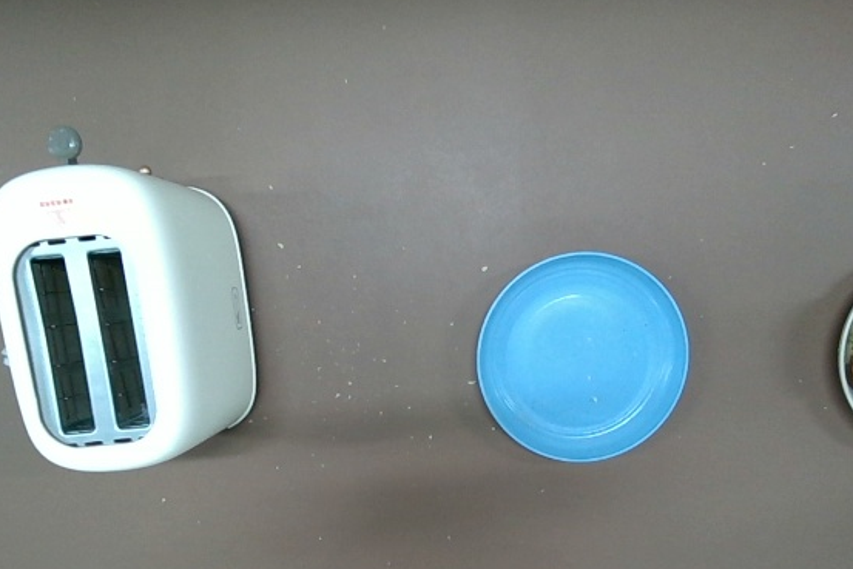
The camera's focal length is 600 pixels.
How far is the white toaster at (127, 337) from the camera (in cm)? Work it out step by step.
True size ≈ 21.5 cm
Edge pixels: (99, 165), (149, 465)
Apparent size = √((149 − 99)² + (465 − 165)²) = 304 px
Distance from the camera = focal length × true size / apparent size = 600 × 21.5 / 304 = 42.4 cm
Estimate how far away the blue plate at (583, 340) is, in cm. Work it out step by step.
True size ≈ 19.7 cm
Edge pixels: (477, 357), (687, 357)
Apparent size = 687 − 477 = 210 px
Distance from the camera = focal length × true size / apparent size = 600 × 19.7 / 210 = 56.3 cm
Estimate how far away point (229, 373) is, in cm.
51.0
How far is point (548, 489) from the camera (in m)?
0.604
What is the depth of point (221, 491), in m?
0.610
